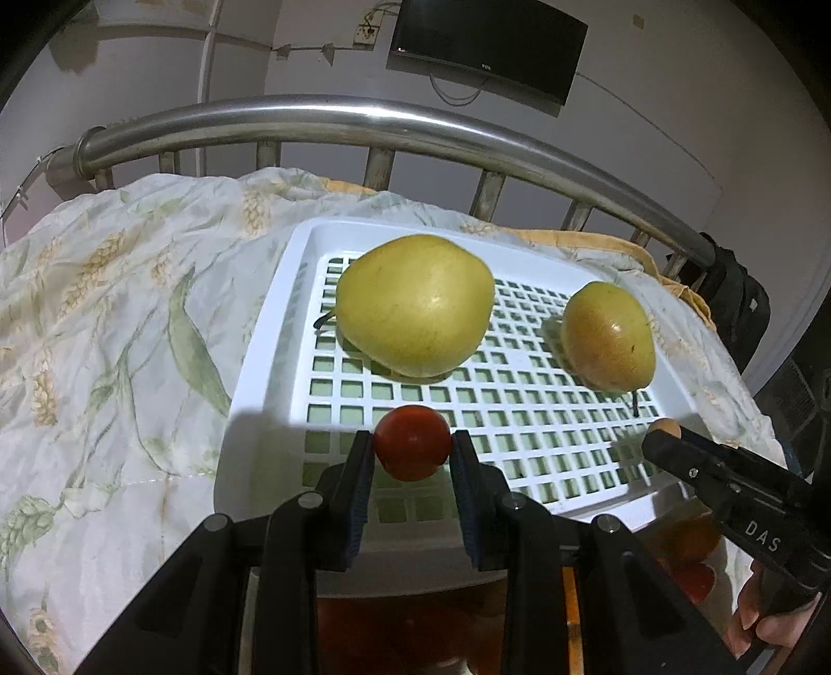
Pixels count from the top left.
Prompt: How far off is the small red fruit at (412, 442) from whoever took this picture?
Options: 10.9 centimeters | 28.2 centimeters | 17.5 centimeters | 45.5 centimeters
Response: 10.9 centimeters

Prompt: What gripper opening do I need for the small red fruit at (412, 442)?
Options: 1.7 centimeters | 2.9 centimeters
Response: 2.9 centimeters

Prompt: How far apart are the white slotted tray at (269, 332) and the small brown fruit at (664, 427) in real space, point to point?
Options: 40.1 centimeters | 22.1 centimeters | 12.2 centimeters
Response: 22.1 centimeters

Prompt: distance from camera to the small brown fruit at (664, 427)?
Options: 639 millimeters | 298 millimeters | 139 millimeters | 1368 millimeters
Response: 139 millimeters

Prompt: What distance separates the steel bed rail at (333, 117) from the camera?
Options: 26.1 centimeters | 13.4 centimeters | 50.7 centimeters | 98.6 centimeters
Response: 26.1 centimeters

